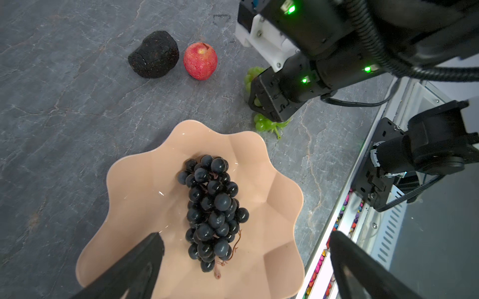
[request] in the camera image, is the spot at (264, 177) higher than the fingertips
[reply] yes
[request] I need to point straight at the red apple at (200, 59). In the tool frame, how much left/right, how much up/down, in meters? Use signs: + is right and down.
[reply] [-0.065, -0.084]
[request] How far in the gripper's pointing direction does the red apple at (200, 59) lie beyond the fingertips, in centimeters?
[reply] 25.3
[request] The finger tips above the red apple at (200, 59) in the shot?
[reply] no
